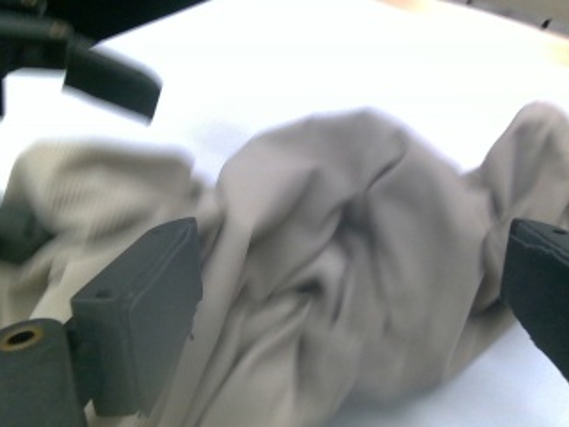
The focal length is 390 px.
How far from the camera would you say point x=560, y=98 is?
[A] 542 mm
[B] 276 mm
B

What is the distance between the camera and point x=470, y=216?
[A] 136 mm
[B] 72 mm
A

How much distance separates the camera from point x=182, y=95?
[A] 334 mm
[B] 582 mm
A

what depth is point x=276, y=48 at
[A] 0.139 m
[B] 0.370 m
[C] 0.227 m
B

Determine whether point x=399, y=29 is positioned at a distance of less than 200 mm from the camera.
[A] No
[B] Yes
A

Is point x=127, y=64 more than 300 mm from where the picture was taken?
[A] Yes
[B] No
B

